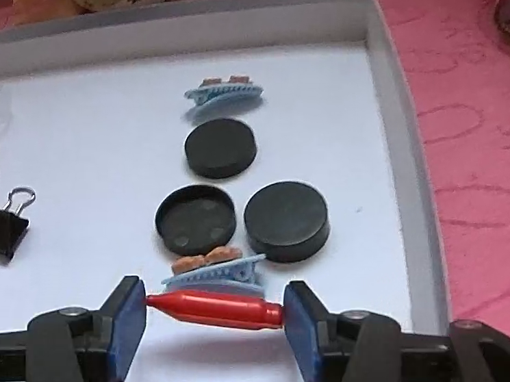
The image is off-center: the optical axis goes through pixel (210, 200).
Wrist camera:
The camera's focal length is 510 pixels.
Camera-frame coordinates of the black puck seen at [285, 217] (x right, y down, z forward), in inches? (1.1, 0.8, 7.7)
